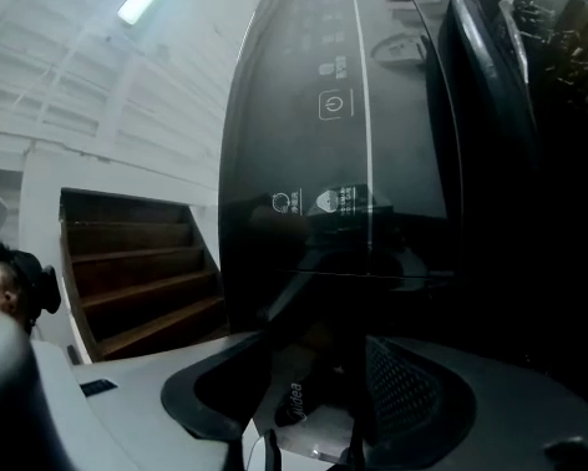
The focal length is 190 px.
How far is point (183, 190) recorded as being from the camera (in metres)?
1.730

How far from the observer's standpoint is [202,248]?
1.846 m

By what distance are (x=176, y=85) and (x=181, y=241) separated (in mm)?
1663

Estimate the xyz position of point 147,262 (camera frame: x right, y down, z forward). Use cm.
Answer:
(-112.3, 19.7, 128.5)

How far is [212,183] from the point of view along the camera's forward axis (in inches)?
82.37

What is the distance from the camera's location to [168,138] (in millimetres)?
1699

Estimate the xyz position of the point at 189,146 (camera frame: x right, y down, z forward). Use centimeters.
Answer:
(-121.4, -100.8, 196.7)

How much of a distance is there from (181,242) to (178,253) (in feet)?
0.703

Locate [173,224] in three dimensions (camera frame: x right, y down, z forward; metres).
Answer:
(-1.132, -0.099, 1.665)

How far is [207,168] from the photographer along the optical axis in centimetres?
227.1

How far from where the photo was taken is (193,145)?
6.609ft

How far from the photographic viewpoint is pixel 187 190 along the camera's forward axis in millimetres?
1772

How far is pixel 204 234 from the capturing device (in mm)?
1912

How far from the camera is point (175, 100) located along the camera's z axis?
1.641 m
